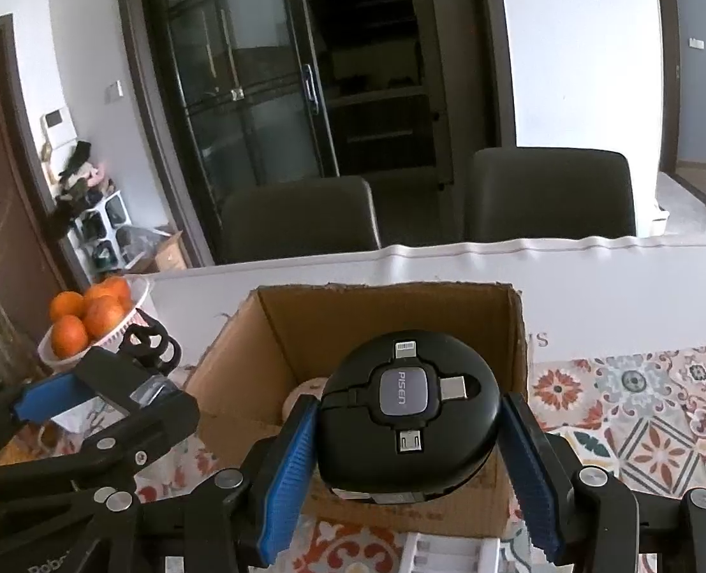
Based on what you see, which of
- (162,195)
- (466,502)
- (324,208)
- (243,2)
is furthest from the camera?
(162,195)

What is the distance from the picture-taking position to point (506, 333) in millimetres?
300

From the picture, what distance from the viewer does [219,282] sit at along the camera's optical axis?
752 millimetres

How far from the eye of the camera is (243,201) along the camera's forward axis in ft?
2.71

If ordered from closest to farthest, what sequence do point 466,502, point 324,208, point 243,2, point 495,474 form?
point 495,474, point 466,502, point 324,208, point 243,2

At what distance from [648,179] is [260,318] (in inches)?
62.31

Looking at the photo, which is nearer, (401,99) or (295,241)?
(295,241)

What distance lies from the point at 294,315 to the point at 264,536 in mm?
302

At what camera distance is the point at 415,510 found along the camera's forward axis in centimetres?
23.5

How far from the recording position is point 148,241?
1.73 meters

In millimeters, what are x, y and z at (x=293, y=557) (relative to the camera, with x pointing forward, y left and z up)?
(279, 60, -231)

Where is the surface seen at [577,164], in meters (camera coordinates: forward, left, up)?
(0.707, -0.466, 0.266)

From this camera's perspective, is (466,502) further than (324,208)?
No

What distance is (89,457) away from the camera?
0.295 ft

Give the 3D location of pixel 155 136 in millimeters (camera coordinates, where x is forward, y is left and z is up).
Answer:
(1570, 937, 693)

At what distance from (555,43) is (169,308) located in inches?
55.00

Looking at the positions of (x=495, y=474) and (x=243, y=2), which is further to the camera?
(x=243, y=2)

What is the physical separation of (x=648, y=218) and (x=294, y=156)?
5.064 ft

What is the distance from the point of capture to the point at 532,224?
2.515 ft

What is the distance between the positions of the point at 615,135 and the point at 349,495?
1.57 meters

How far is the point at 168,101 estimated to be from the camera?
61.48 inches

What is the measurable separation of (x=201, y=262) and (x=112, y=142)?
2.657ft

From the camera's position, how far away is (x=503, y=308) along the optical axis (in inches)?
11.40
